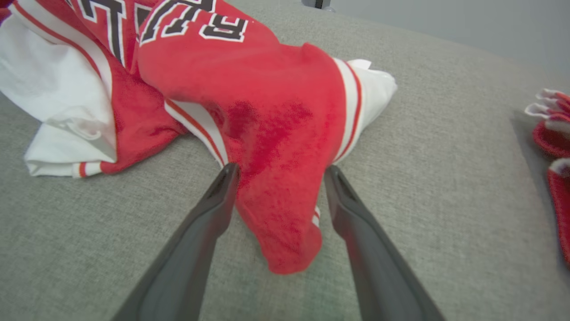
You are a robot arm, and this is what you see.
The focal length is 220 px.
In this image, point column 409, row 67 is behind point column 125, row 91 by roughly 6.8cm.
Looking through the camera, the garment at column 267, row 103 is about 9.3cm away.
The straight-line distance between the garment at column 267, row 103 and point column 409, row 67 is 18.2cm.
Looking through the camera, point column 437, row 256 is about 11.4cm away.
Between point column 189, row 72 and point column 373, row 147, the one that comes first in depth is point column 189, row 72.
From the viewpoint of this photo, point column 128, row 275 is 10.1cm away.
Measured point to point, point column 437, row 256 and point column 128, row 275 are 15.6cm apart.
